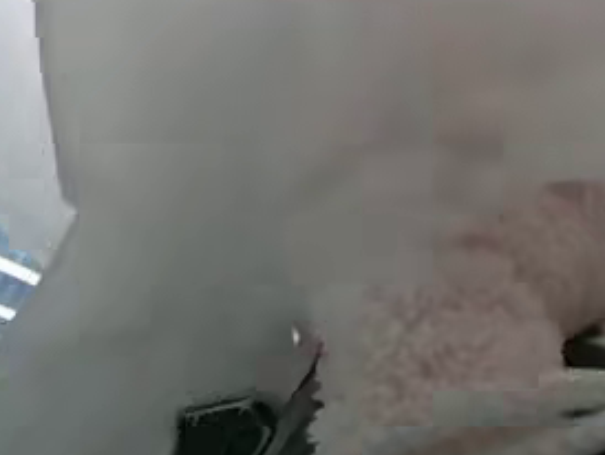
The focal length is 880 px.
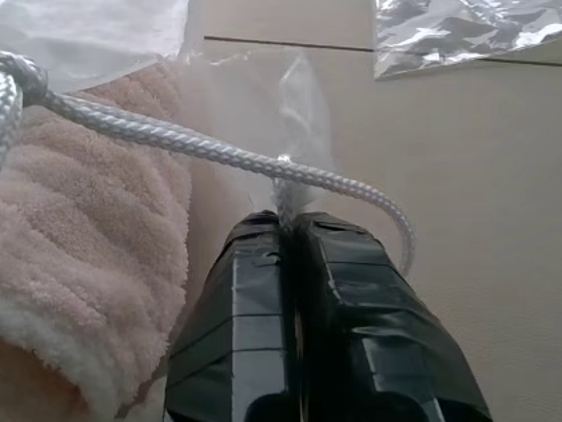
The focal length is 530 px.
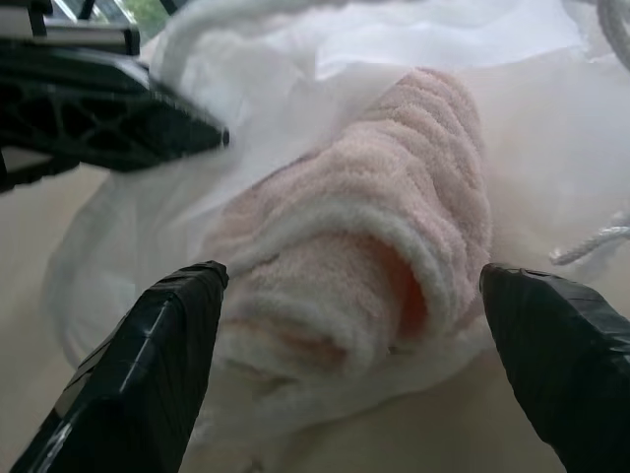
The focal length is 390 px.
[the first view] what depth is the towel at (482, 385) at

6.1 cm

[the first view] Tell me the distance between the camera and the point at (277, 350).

10.7 cm

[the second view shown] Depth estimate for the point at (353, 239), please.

7.7 cm

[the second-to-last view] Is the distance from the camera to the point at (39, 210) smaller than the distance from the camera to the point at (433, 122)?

yep

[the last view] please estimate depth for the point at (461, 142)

11.1 cm

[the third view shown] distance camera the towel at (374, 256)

8.4 cm

